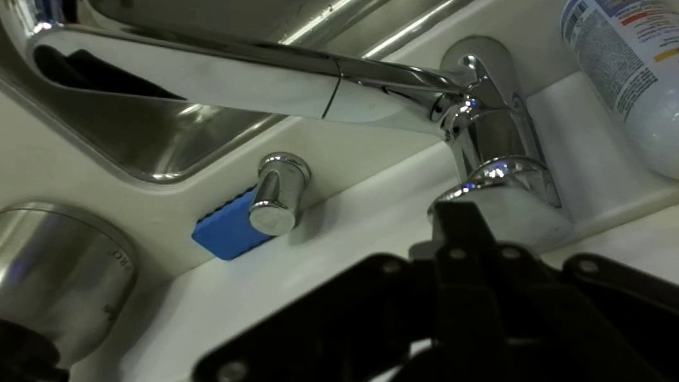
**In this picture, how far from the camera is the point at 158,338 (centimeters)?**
Roughly 52.4 centimeters.

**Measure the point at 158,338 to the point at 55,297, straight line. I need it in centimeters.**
Roughly 10.8 centimeters.

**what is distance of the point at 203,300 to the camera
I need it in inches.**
Roughly 20.4 inches.

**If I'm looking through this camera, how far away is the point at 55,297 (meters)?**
Roughly 0.486 meters.

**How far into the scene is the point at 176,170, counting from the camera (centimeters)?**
Roughly 50.6 centimeters.

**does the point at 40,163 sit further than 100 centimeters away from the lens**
No.

